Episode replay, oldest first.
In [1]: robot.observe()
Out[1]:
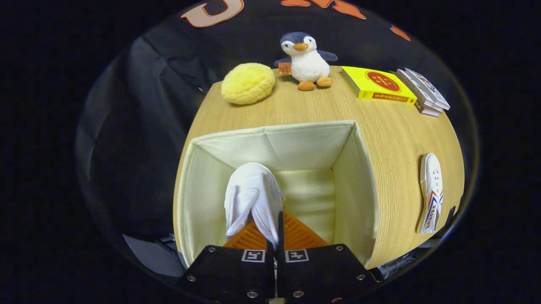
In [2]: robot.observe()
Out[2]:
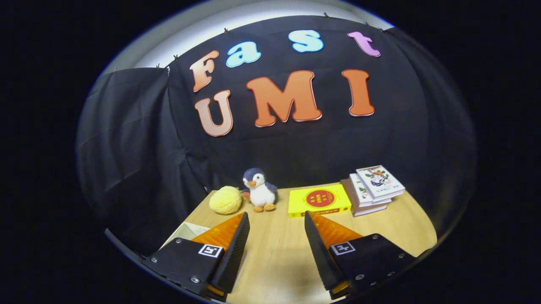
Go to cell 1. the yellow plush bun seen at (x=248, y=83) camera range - 29.9 cm
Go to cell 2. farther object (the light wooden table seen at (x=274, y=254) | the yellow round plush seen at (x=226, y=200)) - the yellow round plush
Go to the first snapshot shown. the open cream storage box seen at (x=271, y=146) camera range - 17.4 cm
